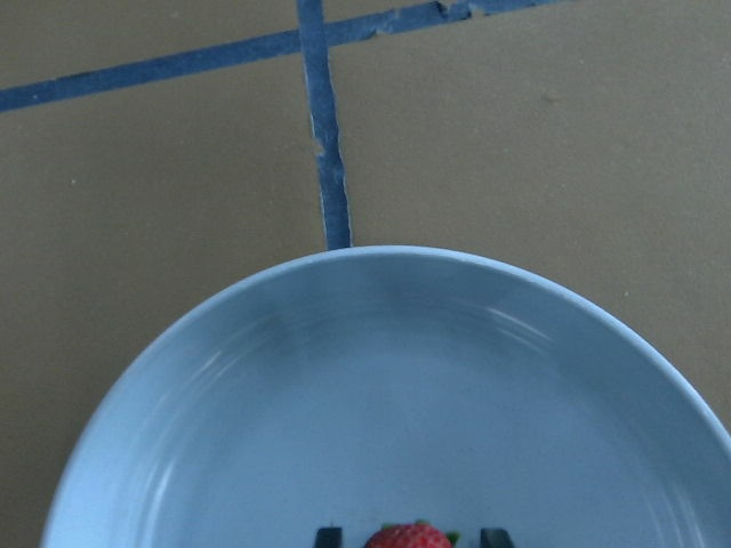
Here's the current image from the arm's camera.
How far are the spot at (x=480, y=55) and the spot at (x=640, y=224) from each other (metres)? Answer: 0.081 metres.
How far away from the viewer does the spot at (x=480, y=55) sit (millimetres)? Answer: 189 millimetres.
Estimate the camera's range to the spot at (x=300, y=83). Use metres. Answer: 0.196 metres.
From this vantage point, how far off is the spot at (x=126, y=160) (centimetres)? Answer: 19.9 centimetres.
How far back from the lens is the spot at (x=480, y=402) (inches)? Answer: 6.5 inches.
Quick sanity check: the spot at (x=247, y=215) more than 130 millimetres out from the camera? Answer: Yep.
